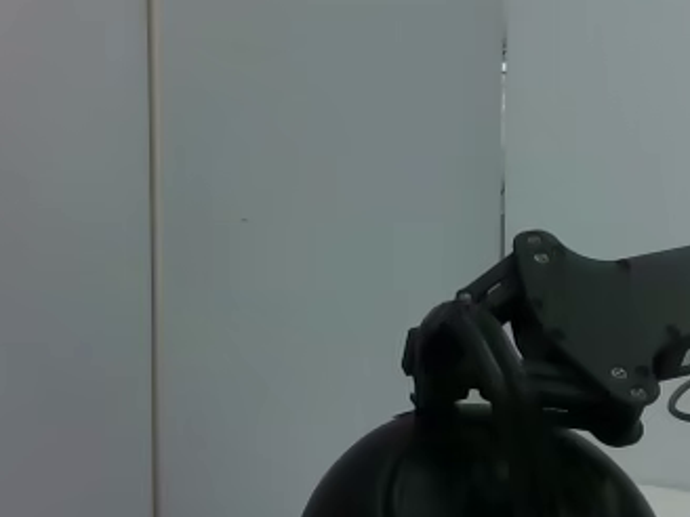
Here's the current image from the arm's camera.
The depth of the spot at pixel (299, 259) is 80.2 centimetres.
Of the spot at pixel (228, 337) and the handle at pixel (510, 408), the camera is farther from the spot at pixel (228, 337).
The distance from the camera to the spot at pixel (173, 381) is 71.0 centimetres.
